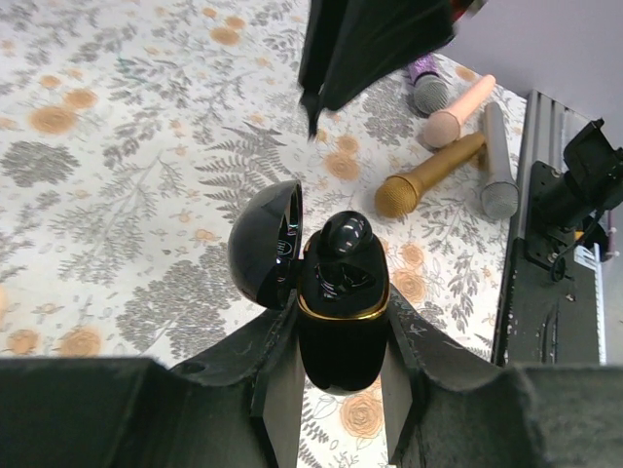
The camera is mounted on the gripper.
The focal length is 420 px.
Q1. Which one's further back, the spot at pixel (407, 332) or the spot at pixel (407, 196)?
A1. spot at pixel (407, 196)

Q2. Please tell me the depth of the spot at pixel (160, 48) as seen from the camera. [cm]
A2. 56.0

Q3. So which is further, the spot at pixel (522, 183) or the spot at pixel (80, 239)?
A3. spot at pixel (522, 183)

